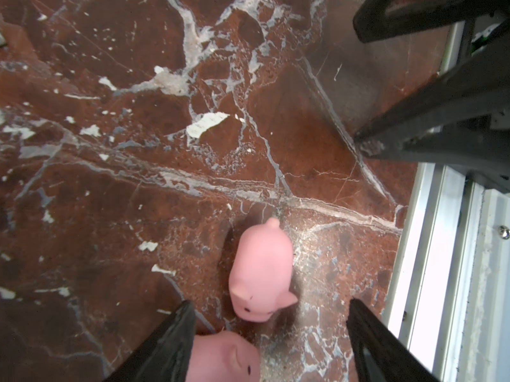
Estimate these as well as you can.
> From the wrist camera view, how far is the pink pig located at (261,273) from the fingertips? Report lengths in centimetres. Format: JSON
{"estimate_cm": 1.6}
